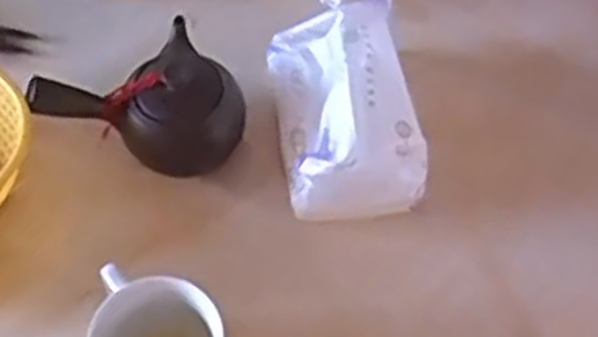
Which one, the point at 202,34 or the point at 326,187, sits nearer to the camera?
the point at 326,187

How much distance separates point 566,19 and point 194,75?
1.054 feet

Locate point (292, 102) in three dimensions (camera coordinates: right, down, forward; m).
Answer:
(-0.004, -0.047, 0.676)

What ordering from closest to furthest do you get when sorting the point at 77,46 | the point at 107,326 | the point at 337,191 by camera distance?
the point at 107,326 < the point at 337,191 < the point at 77,46

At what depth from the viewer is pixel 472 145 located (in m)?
0.69

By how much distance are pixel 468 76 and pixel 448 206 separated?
116mm

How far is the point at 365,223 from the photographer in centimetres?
64.8

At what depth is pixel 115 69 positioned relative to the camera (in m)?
0.71

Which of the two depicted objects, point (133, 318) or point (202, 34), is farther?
point (202, 34)

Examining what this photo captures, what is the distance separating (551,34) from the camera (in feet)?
2.49

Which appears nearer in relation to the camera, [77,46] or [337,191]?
[337,191]

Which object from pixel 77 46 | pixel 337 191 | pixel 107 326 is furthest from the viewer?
pixel 77 46

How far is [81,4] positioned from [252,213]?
0.23 metres

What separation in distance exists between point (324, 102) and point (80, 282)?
0.20 meters

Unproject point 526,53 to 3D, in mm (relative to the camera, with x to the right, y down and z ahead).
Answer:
(177, -90, 751)

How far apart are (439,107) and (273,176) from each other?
13.2 cm

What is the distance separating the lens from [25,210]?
0.64 metres

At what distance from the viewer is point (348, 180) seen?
60.8 cm

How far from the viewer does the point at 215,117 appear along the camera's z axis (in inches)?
25.12

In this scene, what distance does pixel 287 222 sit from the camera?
2.124ft

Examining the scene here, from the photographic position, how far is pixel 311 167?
61.4cm

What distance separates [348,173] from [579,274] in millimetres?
177

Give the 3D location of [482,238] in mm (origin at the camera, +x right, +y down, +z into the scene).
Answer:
(123, 47, 653)
